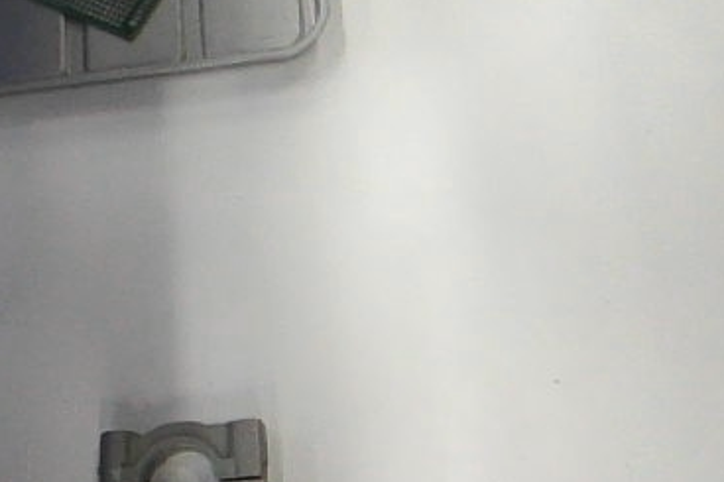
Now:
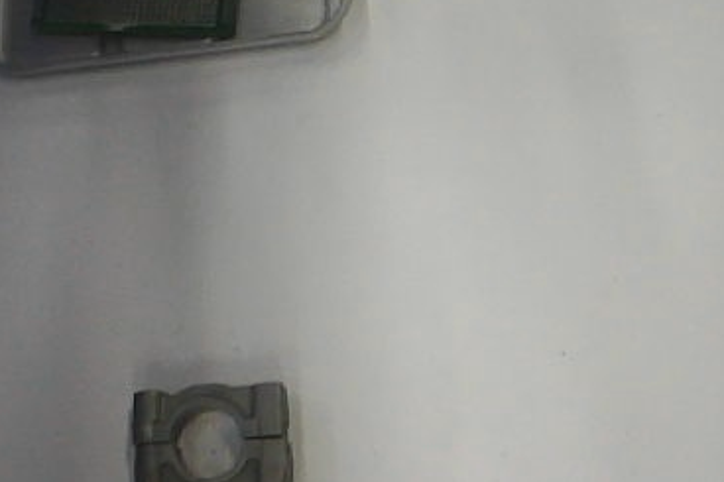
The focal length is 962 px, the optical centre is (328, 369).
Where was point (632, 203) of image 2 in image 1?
[627, 224]
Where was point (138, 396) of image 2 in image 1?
[105, 437]
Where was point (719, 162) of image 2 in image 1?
[716, 180]
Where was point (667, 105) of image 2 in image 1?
[660, 122]
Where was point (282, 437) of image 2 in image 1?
[261, 478]
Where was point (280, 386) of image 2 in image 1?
[258, 423]
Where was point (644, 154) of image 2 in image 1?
[637, 173]
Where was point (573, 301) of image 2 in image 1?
[569, 328]
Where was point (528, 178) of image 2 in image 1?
[517, 199]
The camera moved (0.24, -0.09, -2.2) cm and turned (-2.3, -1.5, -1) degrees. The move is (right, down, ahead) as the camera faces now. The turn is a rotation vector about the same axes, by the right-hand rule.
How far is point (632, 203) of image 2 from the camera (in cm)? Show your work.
In image 1: (627, 224)
Lens distortion: small
Corrected for the turn = (627, 224) rotated by (2.3, 1.5, 1) degrees = (660, 188)
Disparity in x = 660 − 632 = 28 px
Pixels from centre = 660 − 328 = 332 px
Depth = (focal length × move right − pixels from centre × move ahead) ÷ disparity = (962 × 0.24 − 332 × (-2.2)) ÷ 28 = (230.88 − (-730.4)) ÷ 28 = 961.28 ÷ 28 = 34.3 cm
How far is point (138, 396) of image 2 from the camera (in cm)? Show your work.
In image 1: (105, 437)
Lens distortion: small
Corrected for the turn = (105, 437) rotated by (2.3, 1.5, 1) degrees = (131, 394)
Disparity in x = 131 − 138 = -7 px, too small to triangulate
Estimated depth ≈ 32.9 cm
